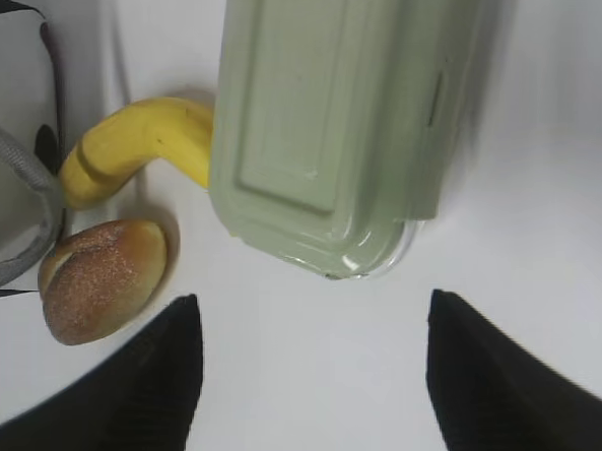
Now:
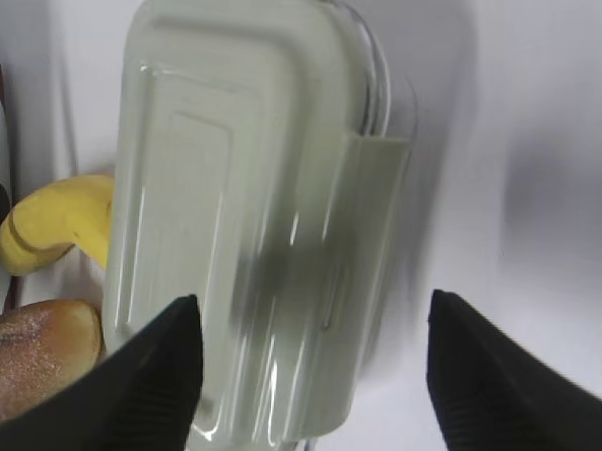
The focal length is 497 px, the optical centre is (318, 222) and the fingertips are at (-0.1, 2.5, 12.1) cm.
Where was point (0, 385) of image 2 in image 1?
[84, 289]
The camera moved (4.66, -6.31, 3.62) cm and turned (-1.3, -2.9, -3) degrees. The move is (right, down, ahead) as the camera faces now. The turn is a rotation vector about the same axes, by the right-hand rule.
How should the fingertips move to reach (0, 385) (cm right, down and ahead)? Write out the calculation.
Same point in image 1: (84, 289)
Lens distortion: small
Without the rotation = (84, 289) rotated by (1.3, 2.9, 3) degrees = (112, 265)
Disparity in y = 265 − 385 = -120 px
Pixels from centre = 265 − 222 = 43 px
Depth = (focal length × move down − pixels from centre × move ahead) ÷ disparity = (497 × (-6.31) − 43 × 3.62) ÷ (-120) = (-3136.07 − 155.66) ÷ (-120) = -3291.73 ÷ (-120) = 27.4 cm
Right of the camera ≈ -17.3 cm
Down from the camera ≈ 8.9 cm
From the fingertips = (right, down, depth) − fingertips = (-17.3, 8.9, 27.4) − (-0.1, 2.5, 12.1) = (-17.2, 6.4, 15.3) cm
Is that point where the fingertips would close? no
